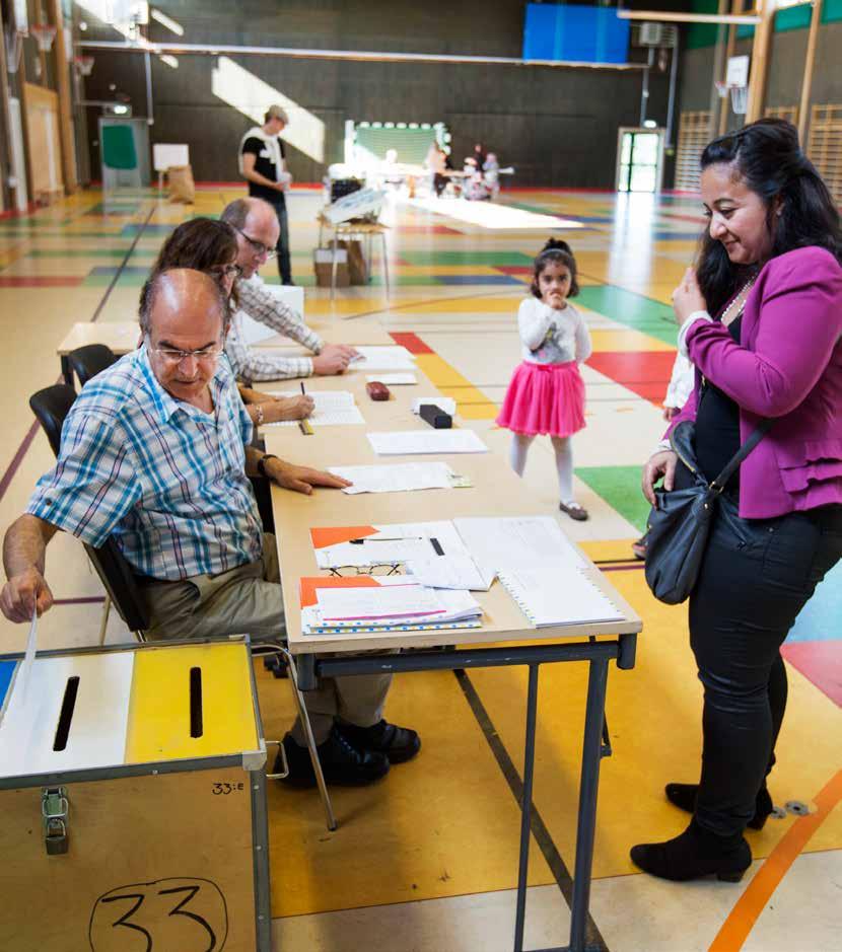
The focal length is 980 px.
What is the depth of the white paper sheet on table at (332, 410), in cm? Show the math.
Endpoints: (308, 419), (363, 417)
Physical size ≈ 19.9 cm
Size in pixels = sqrt((363 - 308)^2 + (419 - 417)^2) = 55 px
Distance = focal length * physical size / size in pixels = 980 * 19.9 / 55 = 354.6 cm
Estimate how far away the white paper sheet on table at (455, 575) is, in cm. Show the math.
Endpoints: (405, 567), (495, 574)
Physical size ≈ 20.3 cm
Size in pixels = sqrt((495 - 405)^2 + (574 - 567)^2) = 90 px
Distance = focal length * physical size / size in pixels = 980 * 20.3 / 90 = 221.0 cm
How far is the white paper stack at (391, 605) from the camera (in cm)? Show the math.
Endpoints: (302, 611), (479, 604)
Physical size ≈ 36.7 cm
Size in pixels = sqrt((479 - 302)^2 + (611 - 604)^2) = 177 px
Distance = focal length * physical size / size in pixels = 980 * 36.7 / 177 = 203.2 cm
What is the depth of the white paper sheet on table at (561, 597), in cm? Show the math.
Endpoints: (498, 574), (623, 619)
Physical size ≈ 28.7 cm
Size in pixels = sqrt((623 - 498)^2 + (619 - 574)^2) = 133 px
Distance = focal length * physical size / size in pixels = 980 * 28.7 / 133 = 211.5 cm
